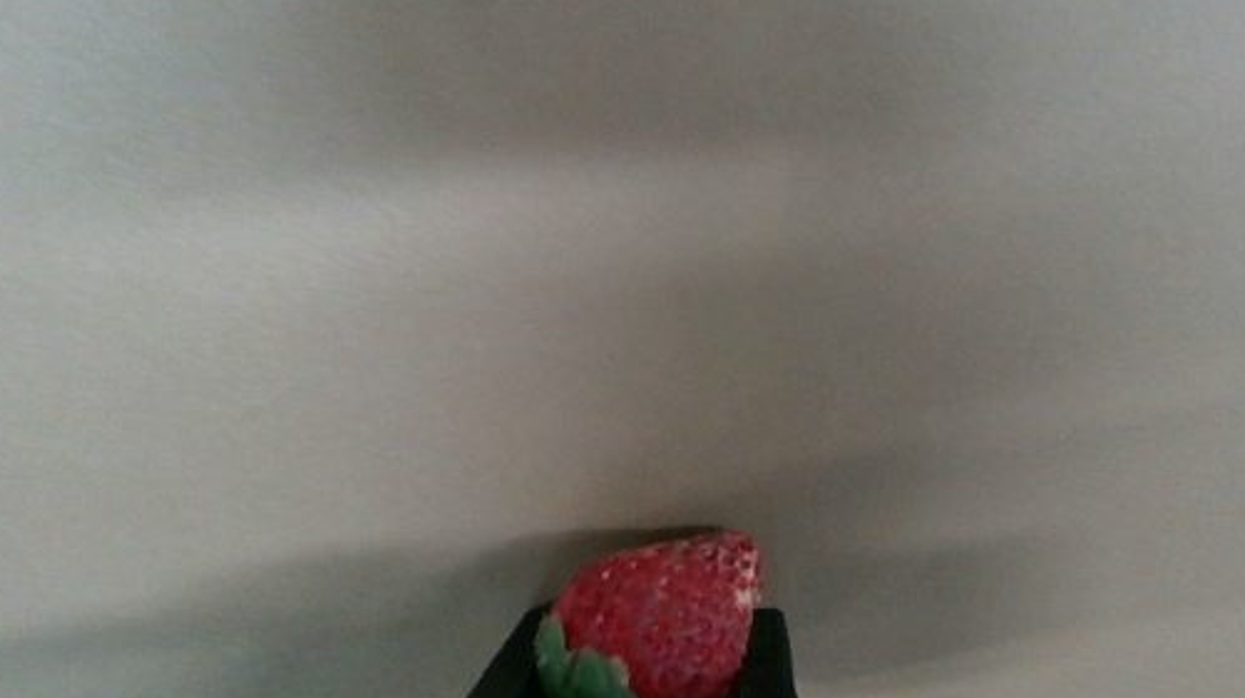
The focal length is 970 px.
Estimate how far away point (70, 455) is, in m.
0.129
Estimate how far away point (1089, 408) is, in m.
0.144
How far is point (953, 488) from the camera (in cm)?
14.6
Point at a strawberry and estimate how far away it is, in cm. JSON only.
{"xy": [639, 649], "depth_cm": 13.2}
